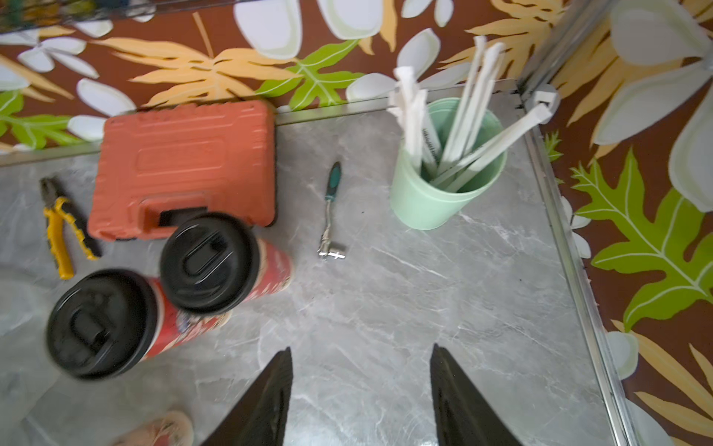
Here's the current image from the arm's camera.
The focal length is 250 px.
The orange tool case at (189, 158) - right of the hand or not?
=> no
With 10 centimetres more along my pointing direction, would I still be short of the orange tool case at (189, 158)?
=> yes
